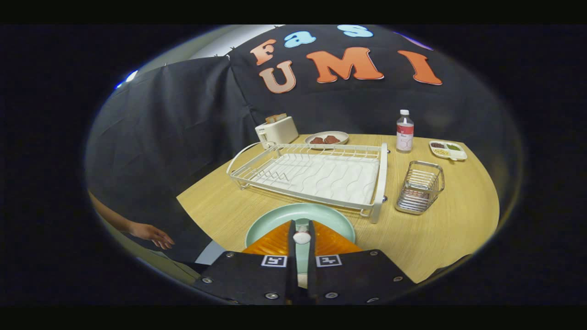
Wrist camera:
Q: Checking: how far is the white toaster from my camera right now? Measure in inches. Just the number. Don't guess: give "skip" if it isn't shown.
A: 26.2
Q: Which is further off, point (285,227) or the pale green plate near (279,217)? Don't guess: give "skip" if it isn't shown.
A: pale green plate near (279,217)
